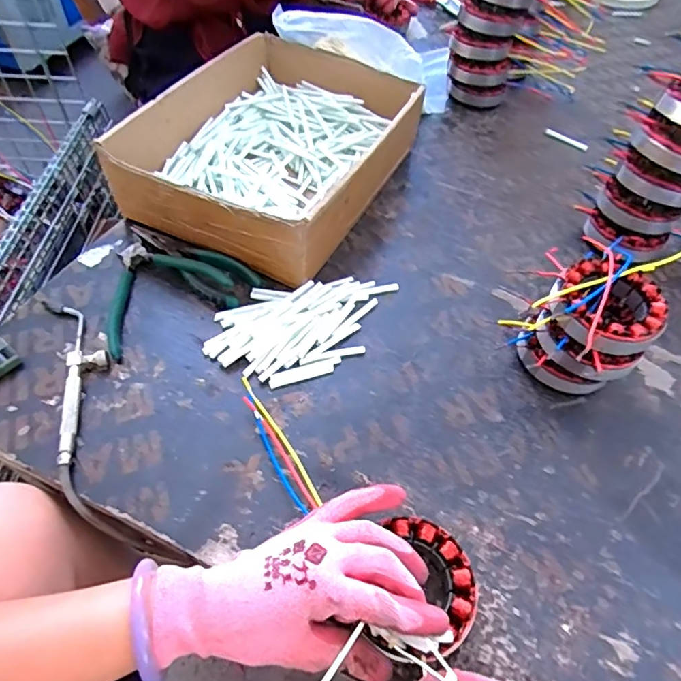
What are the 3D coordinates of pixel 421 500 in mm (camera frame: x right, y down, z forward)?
(63, 126, 392)

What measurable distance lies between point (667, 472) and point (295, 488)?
0.31 metres

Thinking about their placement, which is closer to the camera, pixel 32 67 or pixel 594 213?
pixel 594 213

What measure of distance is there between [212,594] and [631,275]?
402mm

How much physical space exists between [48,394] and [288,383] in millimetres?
204

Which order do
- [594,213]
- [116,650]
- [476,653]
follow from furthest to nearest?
[594,213], [476,653], [116,650]

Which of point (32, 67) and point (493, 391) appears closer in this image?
point (493, 391)

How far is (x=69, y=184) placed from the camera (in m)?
0.99

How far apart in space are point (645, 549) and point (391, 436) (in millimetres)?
208

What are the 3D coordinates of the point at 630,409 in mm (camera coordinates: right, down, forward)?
(264, 63, 454)

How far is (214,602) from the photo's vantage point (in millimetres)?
289

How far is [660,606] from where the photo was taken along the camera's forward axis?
354 millimetres

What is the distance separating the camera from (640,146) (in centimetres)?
50.8

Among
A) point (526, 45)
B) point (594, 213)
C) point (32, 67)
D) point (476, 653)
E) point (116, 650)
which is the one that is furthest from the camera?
point (32, 67)

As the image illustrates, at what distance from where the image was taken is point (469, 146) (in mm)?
691

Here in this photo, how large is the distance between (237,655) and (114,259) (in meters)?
0.39

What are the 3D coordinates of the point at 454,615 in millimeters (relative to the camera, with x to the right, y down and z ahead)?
(73, 176, 320)

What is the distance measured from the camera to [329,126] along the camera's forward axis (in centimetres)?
64.2

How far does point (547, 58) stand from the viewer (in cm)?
76.1

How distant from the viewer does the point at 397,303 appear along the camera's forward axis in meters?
0.51

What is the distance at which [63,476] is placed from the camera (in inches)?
15.08

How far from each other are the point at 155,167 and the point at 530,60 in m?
0.60

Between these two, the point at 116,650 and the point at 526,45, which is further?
the point at 526,45
